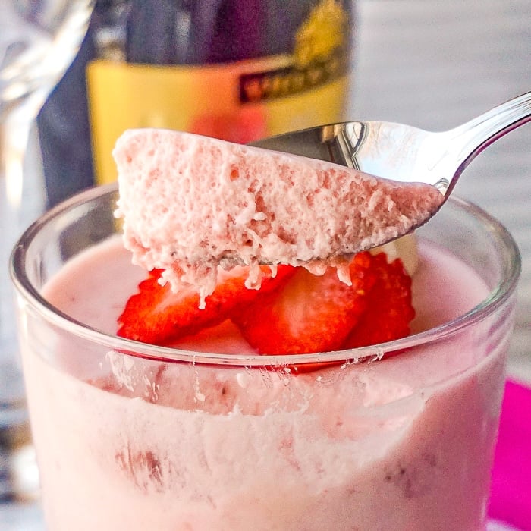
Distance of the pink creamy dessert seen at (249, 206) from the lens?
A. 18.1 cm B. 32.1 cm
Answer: A
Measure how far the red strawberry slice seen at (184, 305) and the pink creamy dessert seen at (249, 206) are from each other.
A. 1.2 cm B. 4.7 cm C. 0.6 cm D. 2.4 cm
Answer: D
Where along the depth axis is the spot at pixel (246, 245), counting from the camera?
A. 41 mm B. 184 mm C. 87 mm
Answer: B
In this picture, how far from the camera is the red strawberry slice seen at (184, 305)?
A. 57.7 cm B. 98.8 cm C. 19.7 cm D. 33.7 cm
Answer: C
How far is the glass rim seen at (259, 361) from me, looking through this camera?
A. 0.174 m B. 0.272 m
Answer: A
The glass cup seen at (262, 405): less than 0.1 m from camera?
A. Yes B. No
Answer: B
